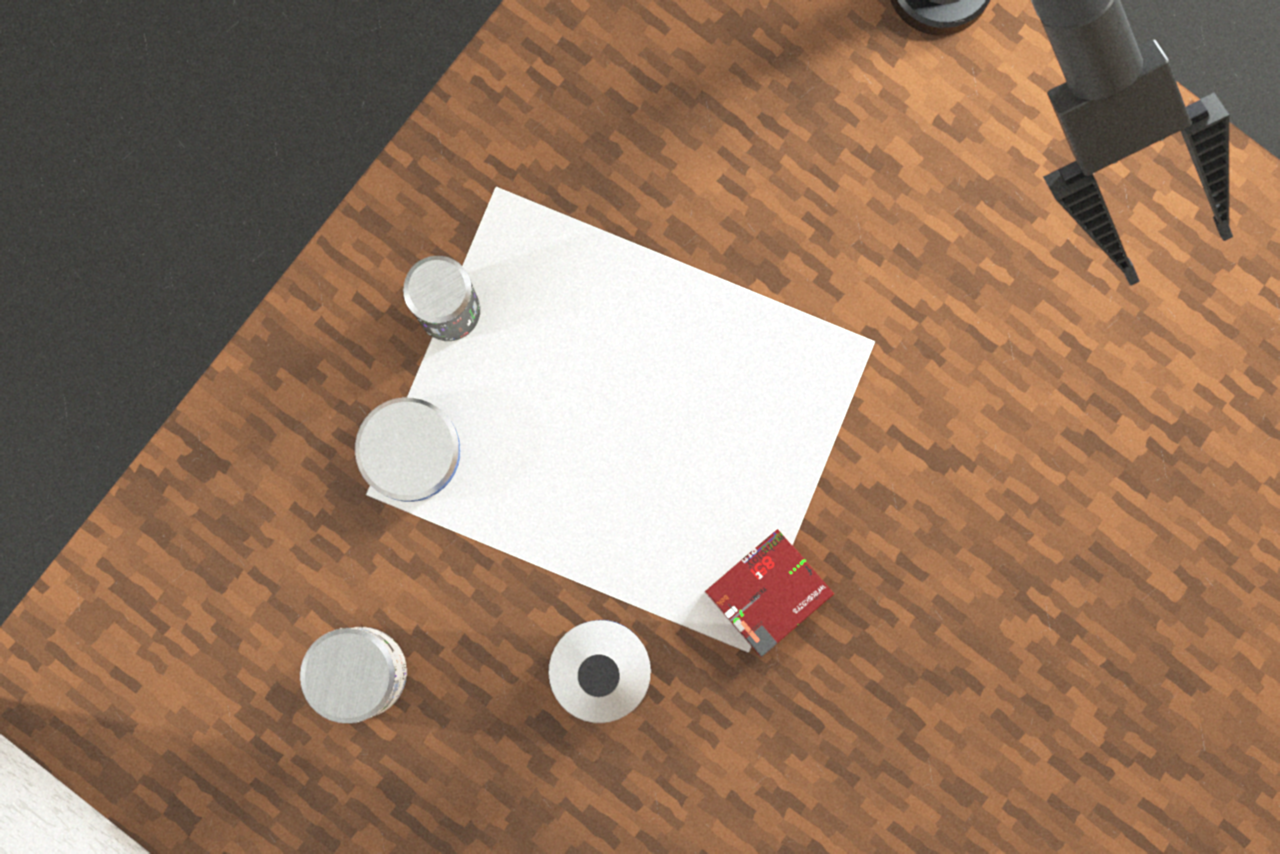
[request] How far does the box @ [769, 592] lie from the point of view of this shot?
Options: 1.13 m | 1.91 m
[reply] 1.91 m
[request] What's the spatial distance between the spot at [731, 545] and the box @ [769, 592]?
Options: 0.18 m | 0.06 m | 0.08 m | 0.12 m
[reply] 0.06 m
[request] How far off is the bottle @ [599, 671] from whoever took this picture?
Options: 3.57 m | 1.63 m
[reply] 1.63 m
